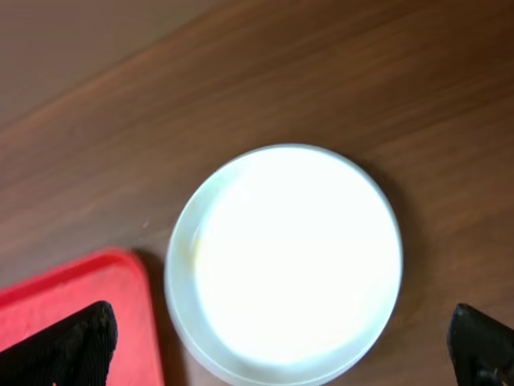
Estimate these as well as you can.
The gripper's remaining advance to be level with the white plate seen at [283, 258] is 16.5 cm.
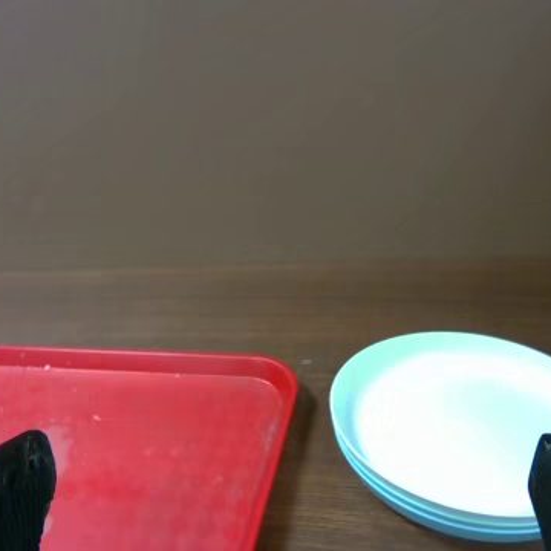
The gripper's remaining advance to be level with the tray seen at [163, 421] is 22.9 cm.
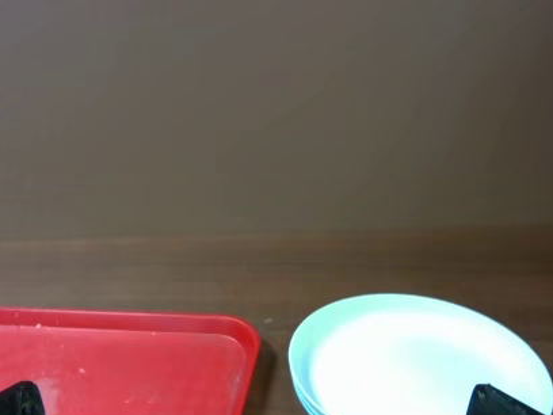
The gripper's remaining advance to be level with the tray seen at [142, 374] is 22.8 cm.
